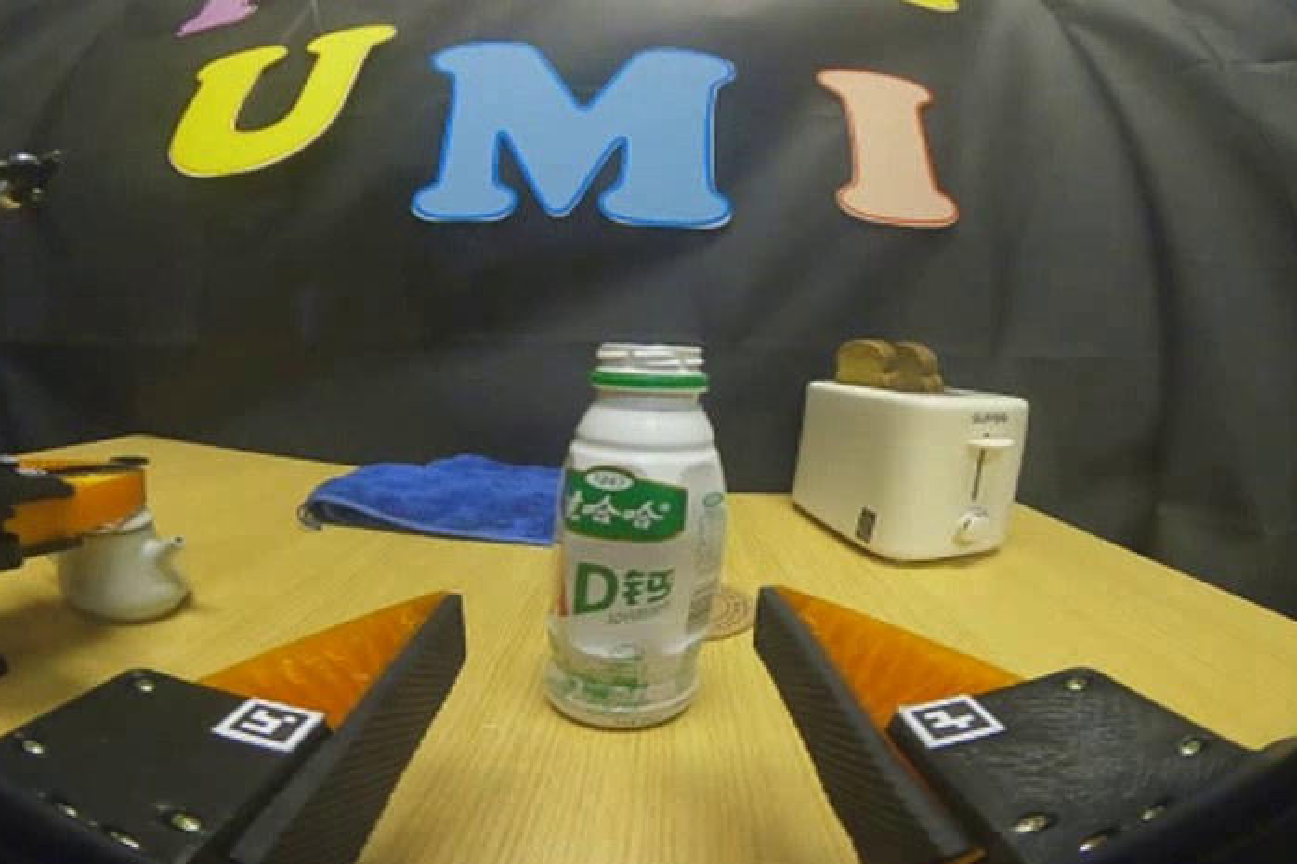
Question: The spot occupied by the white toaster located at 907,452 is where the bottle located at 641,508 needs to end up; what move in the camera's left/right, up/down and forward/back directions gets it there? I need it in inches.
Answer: 9.0 inches to the right, then 0.1 inches up, then 7.3 inches forward

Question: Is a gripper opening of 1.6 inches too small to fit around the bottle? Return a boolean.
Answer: True

